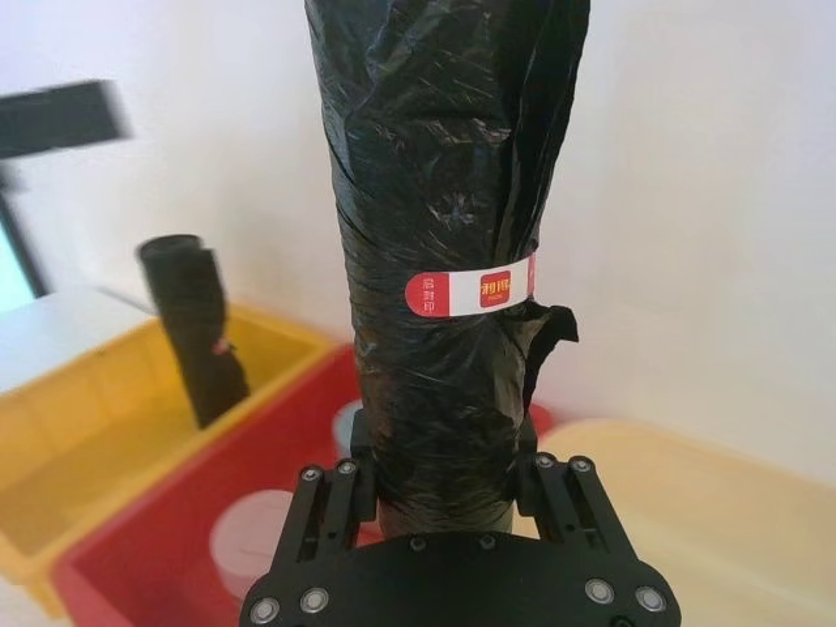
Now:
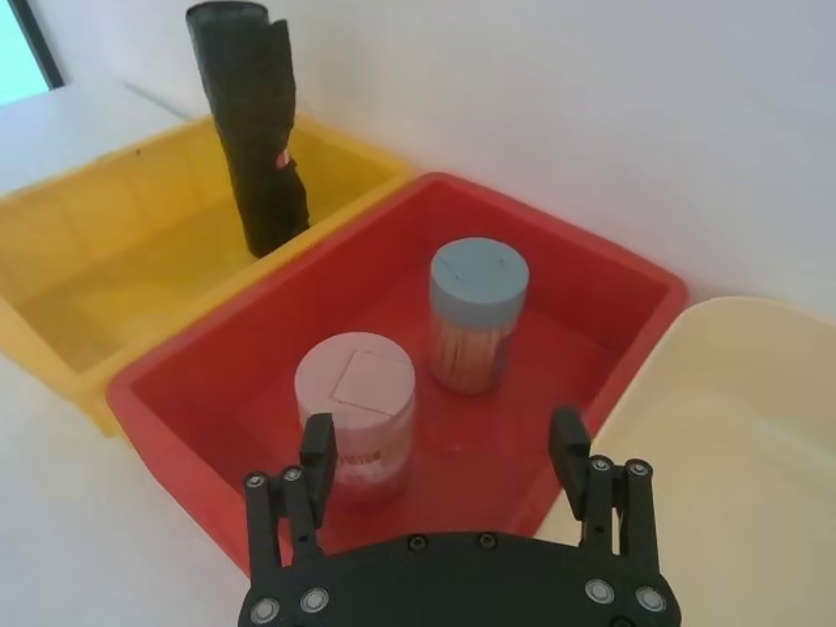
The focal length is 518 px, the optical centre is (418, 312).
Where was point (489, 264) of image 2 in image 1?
hidden
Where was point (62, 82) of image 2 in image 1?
[44, 292]
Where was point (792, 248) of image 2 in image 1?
[620, 376]
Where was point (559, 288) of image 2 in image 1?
hidden
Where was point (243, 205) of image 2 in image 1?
[189, 388]
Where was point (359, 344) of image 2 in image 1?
[269, 500]
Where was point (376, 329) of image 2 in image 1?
hidden
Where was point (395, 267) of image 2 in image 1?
[321, 426]
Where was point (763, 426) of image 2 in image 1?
[647, 530]
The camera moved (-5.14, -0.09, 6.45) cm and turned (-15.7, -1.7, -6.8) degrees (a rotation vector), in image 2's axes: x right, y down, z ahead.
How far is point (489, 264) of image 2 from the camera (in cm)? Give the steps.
Match in image 1: hidden, so can't triangulate
Depth by eye ≈ 26.3 cm
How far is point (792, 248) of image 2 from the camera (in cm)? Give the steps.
Match in image 1: (620, 376)
Lens distortion: small
Without the rotation = (620, 376) rotated by (15.7, 1.7, 6.8) degrees = (637, 258)
Parallax in x = 637 − 792 = -155 px
Pixels from centre = 637 − 418 = 219 px
Depth = (focal length × move right − pixels from centre × move ahead) / parallax = (518 × (-5.14) − 219 × 6.45) / (-155) = (-2662.52 − 1412.55) / (-155) = -4075.07 / (-155) = 26.3 cm
